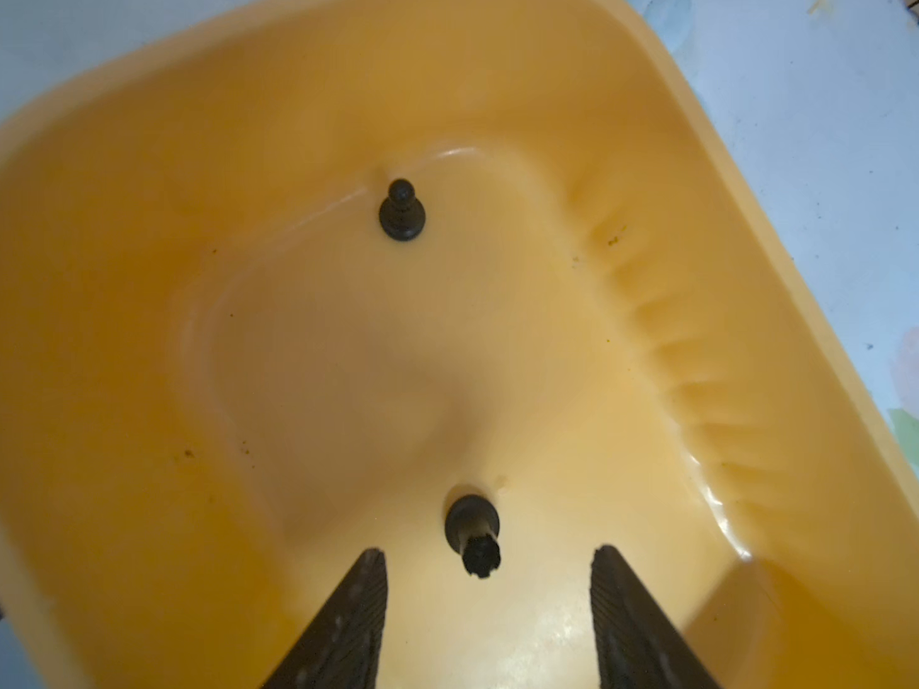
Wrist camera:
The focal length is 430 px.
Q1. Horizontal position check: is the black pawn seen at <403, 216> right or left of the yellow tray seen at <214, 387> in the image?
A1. right

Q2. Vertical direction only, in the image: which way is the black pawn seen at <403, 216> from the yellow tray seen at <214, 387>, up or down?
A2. up

